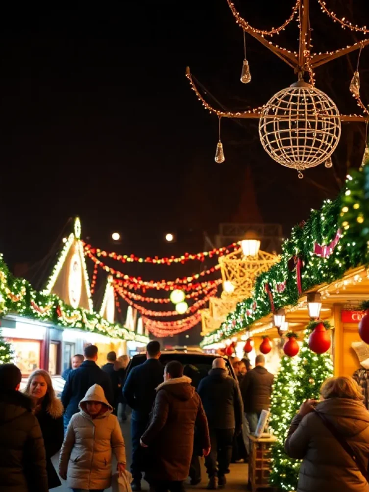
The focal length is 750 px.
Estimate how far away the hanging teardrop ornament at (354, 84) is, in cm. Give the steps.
Edges: (355, 70), (355, 98)
Physical size ≈ 31.0 cm
Size in pixels = 98 − 70 = 28 px
Distance from the camera = focal length × physical size ÷ size in pixels = 750 × 31.0 ÷ 28 = 830.4 cm
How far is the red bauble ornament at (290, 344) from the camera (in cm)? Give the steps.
Edges: (291, 335), (291, 357)
Physical size ≈ 35.8 cm
Size in pixels = 357 − 335 = 22 px
Distance from the camera = focal length × physical size ÷ size in pixels = 750 × 35.8 ÷ 22 = 1220.5 cm
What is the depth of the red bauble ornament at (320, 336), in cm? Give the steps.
Edges: (320, 322), (320, 354)
Physical size ≈ 41.0 cm
Size in pixels = 354 − 322 = 32 px
Distance from the camera = focal length × physical size ÷ size in pixels = 750 × 41.0 ÷ 32 = 960.9 cm
